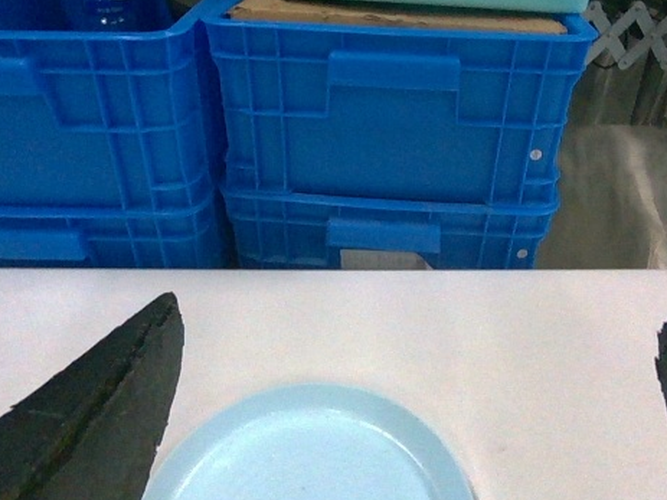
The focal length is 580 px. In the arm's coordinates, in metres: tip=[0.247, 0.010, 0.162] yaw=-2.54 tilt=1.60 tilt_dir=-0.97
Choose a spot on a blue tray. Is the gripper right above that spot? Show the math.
Blue tray: pixel (307, 463)
Going straight down, the gripper lands: below the image
Error right in the image ≈ -0.044 m
Error up in the image ≈ 0.151 m
Image right, in the arm's axes = (cos(yaw), sin(yaw)) = (cos(-2.54), sin(-2.54)) = (-0.824, -0.566)
Image up, in the arm's axes = (-sin(yaw), cos(yaw)) = (0.566, -0.824)
Move = error right × image right + error up × image up = -0.044 × (-0.824, -0.566) + 0.151 × (0.566, -0.824) = (0.122, -0.100) m
Goal = tip + move = (0.247, 0.010) + (0.122, -0.100) = (0.369, -0.090) m
Distance to move = √(0.122² + (-0.100)²) = 0.158 m
Lined up (within 0.02 m)? 0.158 ≥ 0.02, so no
